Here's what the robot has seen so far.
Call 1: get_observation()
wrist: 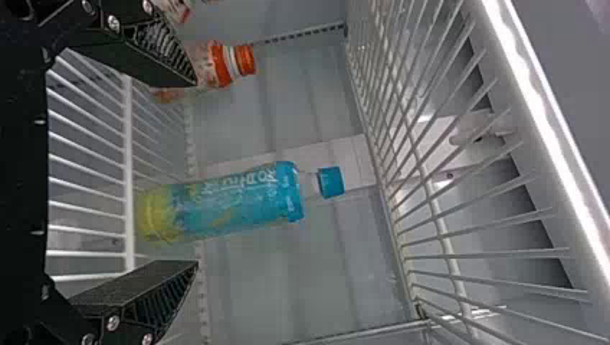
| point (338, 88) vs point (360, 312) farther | point (338, 88) |
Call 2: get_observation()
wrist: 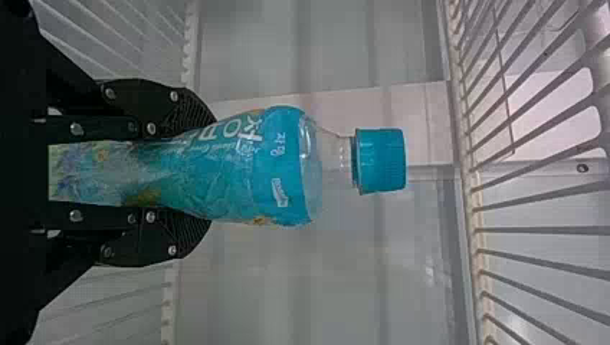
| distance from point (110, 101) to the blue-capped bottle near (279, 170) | 2.8 in |
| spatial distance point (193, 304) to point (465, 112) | 12.8 in |
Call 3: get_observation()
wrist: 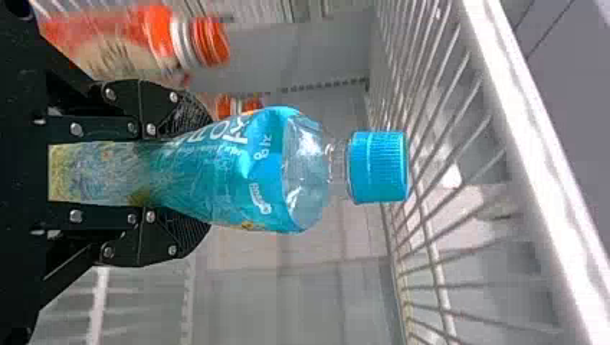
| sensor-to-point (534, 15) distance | 14.8 in |
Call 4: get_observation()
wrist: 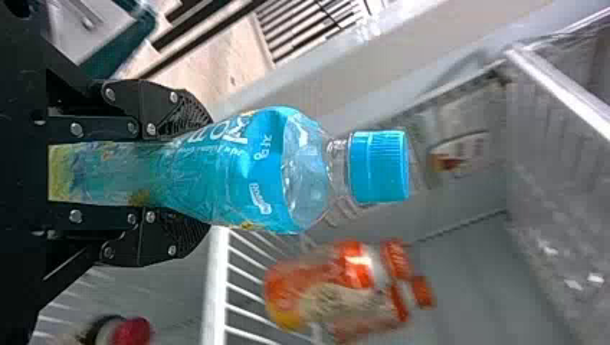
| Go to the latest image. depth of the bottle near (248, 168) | 4.2 in |
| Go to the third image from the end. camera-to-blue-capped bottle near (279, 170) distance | 5.2 in |
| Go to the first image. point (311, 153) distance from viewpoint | 19.2 in |
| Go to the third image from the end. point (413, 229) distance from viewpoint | 11.7 in |
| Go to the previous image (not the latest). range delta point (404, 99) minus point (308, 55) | -6.5 in |
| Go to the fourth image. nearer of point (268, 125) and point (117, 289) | point (268, 125) |
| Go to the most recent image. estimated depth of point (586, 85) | 12.5 in |
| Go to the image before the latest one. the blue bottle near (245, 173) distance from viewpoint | 4.3 in |
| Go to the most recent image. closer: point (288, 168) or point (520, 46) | point (288, 168) |
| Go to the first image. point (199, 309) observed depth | 16.3 in |
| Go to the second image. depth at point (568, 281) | 10.8 in |
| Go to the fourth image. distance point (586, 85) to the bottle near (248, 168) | 15.0 in |
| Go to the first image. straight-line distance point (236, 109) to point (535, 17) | 16.9 in |
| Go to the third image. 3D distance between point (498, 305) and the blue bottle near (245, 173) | 16.3 in |
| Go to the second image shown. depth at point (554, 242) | 11.1 in |
